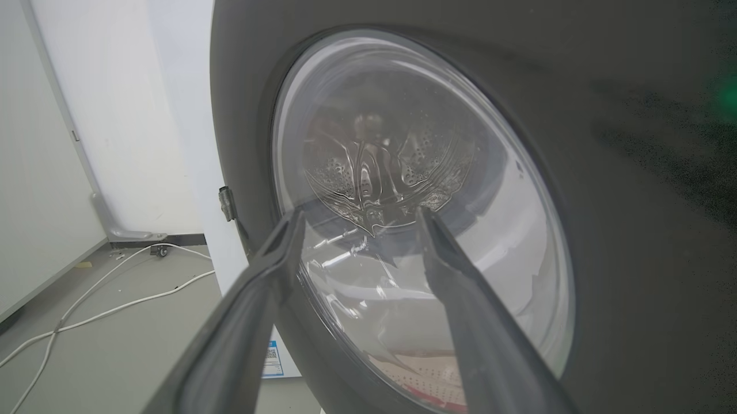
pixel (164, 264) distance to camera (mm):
1020
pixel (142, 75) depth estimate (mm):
866
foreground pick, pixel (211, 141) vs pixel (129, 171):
pixel (211, 141)
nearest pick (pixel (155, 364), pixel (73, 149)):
pixel (155, 364)
